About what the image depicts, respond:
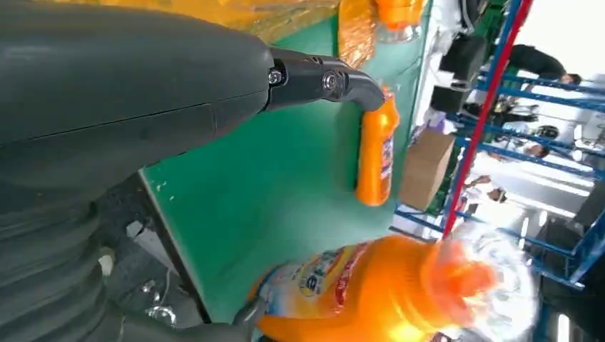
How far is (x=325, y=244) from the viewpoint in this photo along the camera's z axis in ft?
2.276

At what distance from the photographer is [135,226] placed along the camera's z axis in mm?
1115

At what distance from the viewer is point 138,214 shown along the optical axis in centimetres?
113.0

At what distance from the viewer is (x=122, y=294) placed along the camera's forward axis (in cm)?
117.8
